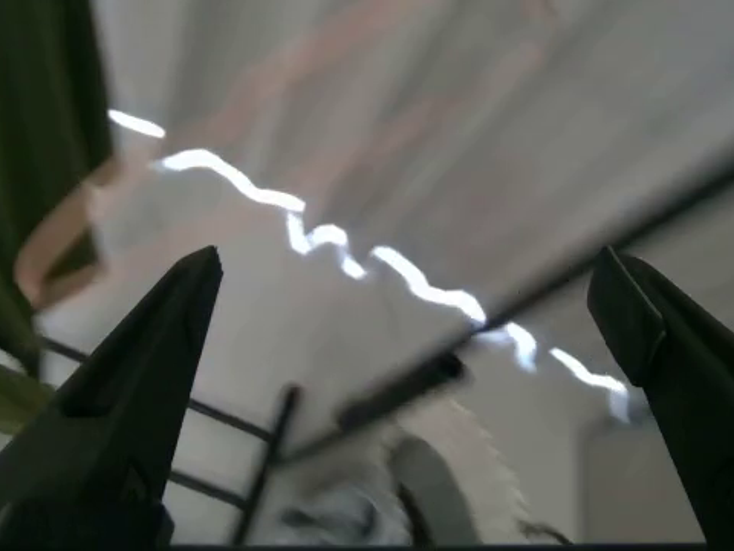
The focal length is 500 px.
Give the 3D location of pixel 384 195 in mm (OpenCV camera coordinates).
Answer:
(44, -201, 1245)

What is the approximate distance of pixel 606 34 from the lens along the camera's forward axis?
827 millimetres

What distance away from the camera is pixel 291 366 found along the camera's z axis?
1202 mm

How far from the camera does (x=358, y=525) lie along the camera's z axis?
0.602 m

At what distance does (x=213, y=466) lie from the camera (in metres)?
1.033

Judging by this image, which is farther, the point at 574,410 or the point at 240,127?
the point at 574,410

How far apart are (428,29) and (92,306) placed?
2.917 feet

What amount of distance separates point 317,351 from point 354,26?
0.737m

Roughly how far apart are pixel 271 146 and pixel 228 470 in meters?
0.763

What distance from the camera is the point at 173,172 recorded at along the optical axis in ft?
4.258

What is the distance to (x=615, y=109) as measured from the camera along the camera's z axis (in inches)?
36.42

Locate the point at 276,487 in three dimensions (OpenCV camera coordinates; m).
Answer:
(-0.195, 0.453, 1.060)

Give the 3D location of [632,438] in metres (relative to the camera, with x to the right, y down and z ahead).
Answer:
(0.768, 0.471, 1.423)

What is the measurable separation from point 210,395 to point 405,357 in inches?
20.69

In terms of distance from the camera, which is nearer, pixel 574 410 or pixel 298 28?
pixel 298 28

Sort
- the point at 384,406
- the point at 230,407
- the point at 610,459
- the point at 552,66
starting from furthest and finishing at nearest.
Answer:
the point at 610,459 > the point at 230,407 > the point at 552,66 > the point at 384,406

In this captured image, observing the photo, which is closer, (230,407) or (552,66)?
(552,66)

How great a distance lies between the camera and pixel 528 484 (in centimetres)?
139.9

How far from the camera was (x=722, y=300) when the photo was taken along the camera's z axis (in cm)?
122.6

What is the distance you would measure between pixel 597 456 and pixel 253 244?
118.5cm

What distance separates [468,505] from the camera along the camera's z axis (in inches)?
33.98

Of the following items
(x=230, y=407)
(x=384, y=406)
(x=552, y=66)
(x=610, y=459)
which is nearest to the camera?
(x=384, y=406)

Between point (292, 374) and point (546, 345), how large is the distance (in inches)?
32.87
